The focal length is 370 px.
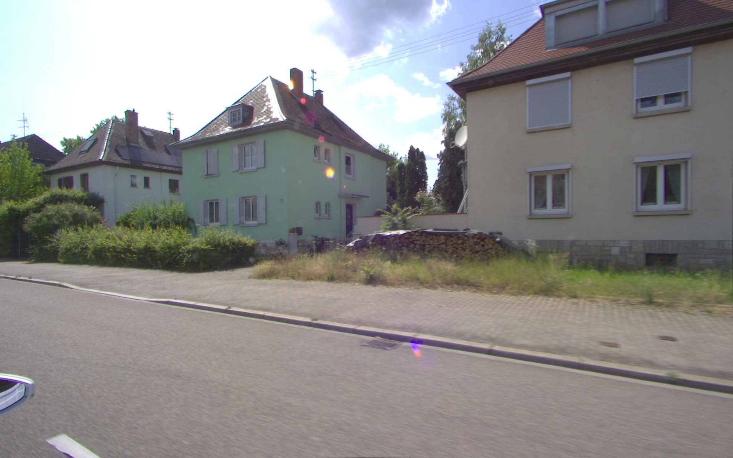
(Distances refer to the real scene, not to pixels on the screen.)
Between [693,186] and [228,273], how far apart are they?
15425 mm

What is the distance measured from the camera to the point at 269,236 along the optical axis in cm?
2059

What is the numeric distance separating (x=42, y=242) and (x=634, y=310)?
28327 mm

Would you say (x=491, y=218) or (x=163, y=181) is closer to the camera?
(x=491, y=218)

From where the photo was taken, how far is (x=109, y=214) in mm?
29518

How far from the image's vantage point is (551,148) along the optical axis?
13.3m

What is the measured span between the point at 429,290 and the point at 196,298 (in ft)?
18.7

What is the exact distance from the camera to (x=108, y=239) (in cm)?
1822

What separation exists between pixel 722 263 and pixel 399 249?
31.3 ft

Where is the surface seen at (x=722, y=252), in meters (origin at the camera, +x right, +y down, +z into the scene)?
(10.42, 0.47, 10.97)

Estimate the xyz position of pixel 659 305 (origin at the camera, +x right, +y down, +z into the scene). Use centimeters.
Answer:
(563, 129, 721)

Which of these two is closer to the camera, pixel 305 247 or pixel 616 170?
pixel 616 170

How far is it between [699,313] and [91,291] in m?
14.3

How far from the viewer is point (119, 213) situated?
3015 centimetres

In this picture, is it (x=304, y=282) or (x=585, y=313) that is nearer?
(x=585, y=313)

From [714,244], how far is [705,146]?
2.79 metres

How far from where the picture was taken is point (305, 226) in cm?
2108

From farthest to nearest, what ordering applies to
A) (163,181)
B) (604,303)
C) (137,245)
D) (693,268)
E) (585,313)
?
(163,181), (137,245), (693,268), (604,303), (585,313)

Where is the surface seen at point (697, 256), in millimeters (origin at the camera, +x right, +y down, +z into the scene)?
(9939, 595, 11279)

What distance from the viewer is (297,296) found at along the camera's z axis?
29.4ft

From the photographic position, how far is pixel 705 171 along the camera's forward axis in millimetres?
11165

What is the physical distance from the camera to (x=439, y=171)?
1160 inches

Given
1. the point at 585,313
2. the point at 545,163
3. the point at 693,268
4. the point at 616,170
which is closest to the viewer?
the point at 585,313
